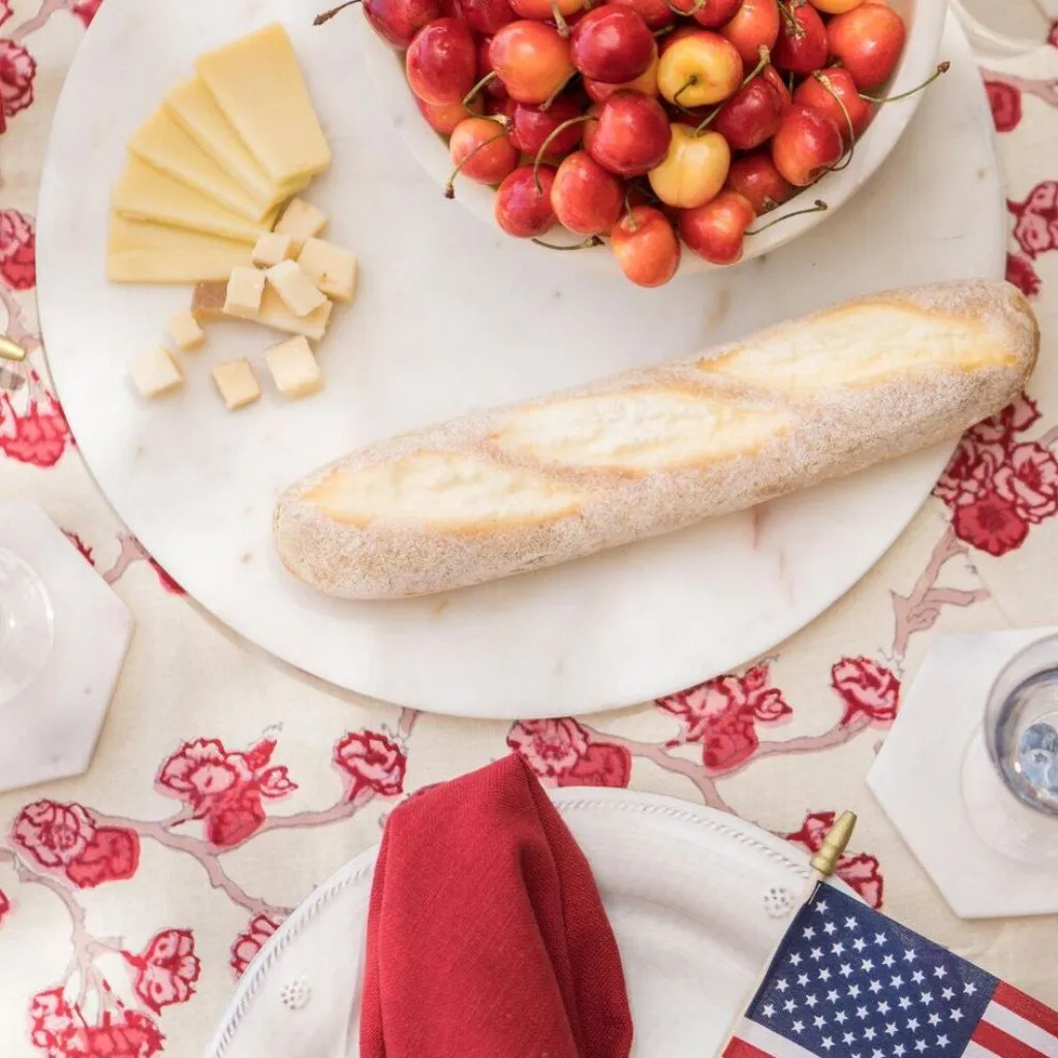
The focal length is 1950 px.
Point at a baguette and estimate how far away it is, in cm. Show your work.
Pixel: (660, 444)
Opposite edges: (279, 556), (1036, 334)
Size in the image = sqrt((1036 - 279)**2 + (556 - 334)**2) = 789 px
Physical size ~ 27.0 cm
Distance = focal length * physical size / size in the image = 1950 * 27.0 / 789 = 66.7 cm
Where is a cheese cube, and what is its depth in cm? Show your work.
Pixel: (329, 268)
Opposite edges: (305, 240), (352, 292)
Size in the image = sqrt((352 - 305)**2 + (292 - 240)**2) = 70 px
Physical size ~ 2.5 cm
Distance = focal length * physical size / size in the image = 1950 * 2.5 / 70 = 69.6 cm
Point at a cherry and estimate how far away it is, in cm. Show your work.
Pixel: (441, 61)
Opposite edges: (434, 104), (449, 18)
Size in the image = sqrt((449 - 434)**2 + (104 - 18)**2) = 87 px
Physical size ~ 2.8 cm
Distance = focal length * physical size / size in the image = 1950 * 2.8 / 87 = 62.8 cm
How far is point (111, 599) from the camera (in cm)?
70.3
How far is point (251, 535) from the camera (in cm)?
69.5
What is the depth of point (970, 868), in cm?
68.0
